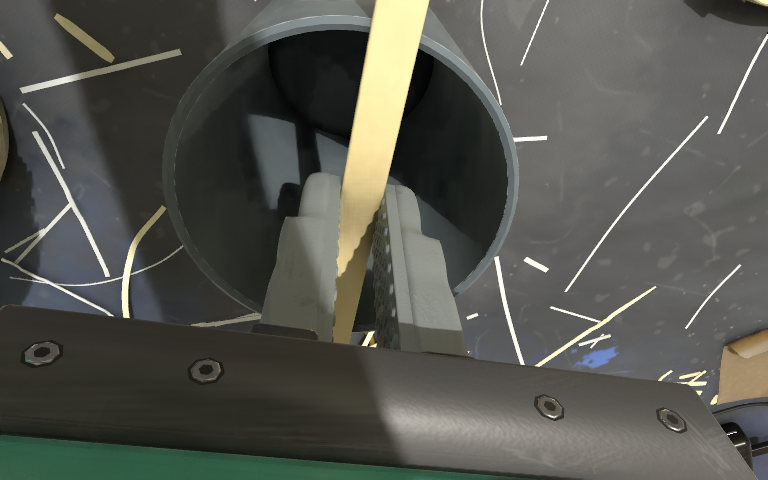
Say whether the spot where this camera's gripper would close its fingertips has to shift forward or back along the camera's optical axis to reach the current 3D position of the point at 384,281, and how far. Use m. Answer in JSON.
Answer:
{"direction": "back", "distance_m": 0.038}

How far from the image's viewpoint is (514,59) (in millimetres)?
322

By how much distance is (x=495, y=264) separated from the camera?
0.41m

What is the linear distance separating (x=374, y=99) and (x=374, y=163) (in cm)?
1.9

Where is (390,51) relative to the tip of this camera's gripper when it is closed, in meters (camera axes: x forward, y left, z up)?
(-0.034, -0.010, 0.038)

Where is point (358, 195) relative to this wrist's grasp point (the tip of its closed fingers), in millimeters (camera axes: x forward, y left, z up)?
(-11, -1, 2)

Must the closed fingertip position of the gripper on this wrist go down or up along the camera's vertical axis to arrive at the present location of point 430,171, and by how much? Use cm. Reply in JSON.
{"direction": "up", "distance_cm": 2.3}

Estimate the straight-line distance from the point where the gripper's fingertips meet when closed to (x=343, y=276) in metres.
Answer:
0.02

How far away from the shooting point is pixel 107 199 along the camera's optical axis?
0.36 meters

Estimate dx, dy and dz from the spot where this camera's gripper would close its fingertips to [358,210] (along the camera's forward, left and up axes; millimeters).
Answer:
(-8, -1, -2)

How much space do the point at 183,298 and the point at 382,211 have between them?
0.32 m

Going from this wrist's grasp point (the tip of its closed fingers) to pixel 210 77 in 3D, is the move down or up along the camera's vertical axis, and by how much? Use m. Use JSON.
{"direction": "up", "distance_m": 0.032}

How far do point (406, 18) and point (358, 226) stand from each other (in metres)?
0.06

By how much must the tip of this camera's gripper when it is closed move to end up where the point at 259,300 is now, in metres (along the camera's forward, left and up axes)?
(0.017, 0.036, -0.033)

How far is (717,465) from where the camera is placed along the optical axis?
7.4 cm

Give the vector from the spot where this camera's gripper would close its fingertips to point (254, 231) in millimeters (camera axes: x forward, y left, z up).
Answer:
(43, 44, -8)

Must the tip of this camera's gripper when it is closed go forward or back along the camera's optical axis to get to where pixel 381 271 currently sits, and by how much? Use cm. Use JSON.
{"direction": "back", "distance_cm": 2.8}

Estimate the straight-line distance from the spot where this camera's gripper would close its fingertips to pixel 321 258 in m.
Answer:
0.05

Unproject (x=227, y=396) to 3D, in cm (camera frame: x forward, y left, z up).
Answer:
(6.7, 2.1, -2.1)

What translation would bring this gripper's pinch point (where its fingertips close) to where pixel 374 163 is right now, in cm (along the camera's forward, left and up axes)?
(-1.7, -0.6, 1.1)
